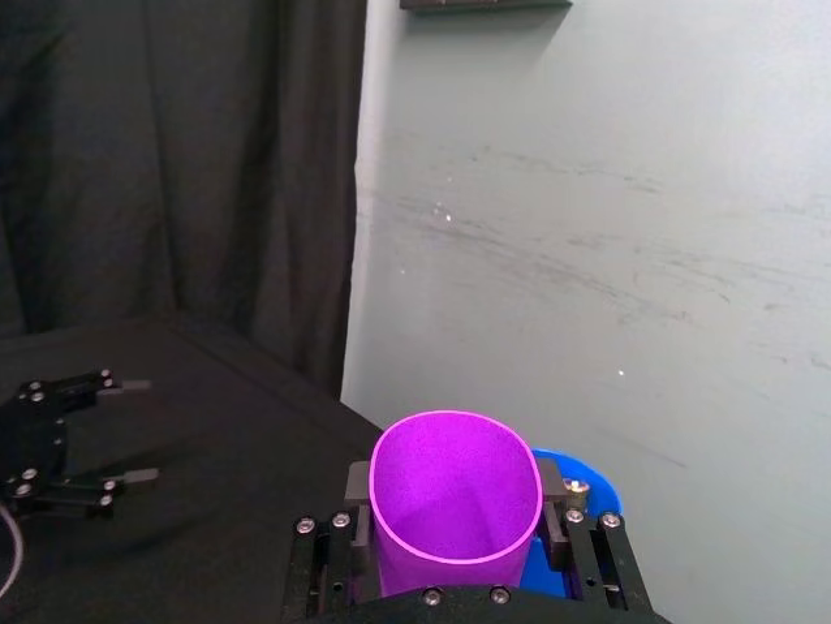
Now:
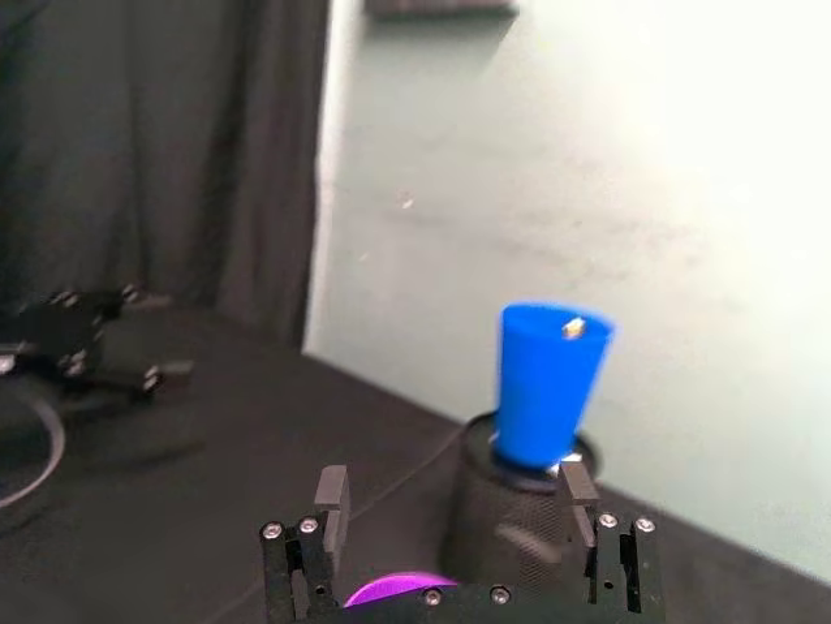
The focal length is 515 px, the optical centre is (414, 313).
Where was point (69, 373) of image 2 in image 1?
[18, 493]
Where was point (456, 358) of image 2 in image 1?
[496, 386]
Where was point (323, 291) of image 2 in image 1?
[363, 301]
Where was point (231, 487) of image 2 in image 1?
[208, 588]
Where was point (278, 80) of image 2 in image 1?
[310, 85]
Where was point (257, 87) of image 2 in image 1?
[288, 95]
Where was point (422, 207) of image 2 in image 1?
[463, 222]
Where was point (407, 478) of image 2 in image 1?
hidden
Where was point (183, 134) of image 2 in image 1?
[210, 151]
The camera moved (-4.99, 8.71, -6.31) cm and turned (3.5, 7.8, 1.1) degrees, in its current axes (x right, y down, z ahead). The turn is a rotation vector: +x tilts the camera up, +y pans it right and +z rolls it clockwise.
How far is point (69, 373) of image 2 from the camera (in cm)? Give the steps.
Match in image 1: (18, 493)
Lens distortion: small
With the camera's turn undone = (18, 493) rotated by (-3.5, -7.8, -1.1) degrees = (-116, 565)
Parallax in y = 565 - 373 = 192 px
Pixels from centre = 565 - 313 = 252 px
Depth = (focal length · move down - pixels from centre · move ahead) / parallax = (515 · 8.71 - 252 · (-6.31)) / 192 = (4485.65 - (-1590.12)) / 192 = 6075.77 / 192 = 31.6 cm
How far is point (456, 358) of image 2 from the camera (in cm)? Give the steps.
Match in image 1: (496, 386)
Lens distortion: small
With the camera's turn undone = (496, 386) rotated by (-3.5, -7.8, -1.1) degrees = (427, 416)
Parallax in y = 416 - 358 = 58 px
Pixels from centre = 416 - 313 = 103 px
Depth = (focal length · move down - pixels from centre · move ahead) / parallax = (515 · 8.71 - 103 · (-6.31)) / 58 = (4485.65 - (-649.93)) / 58 = 5135.58 / 58 = 88.5 cm
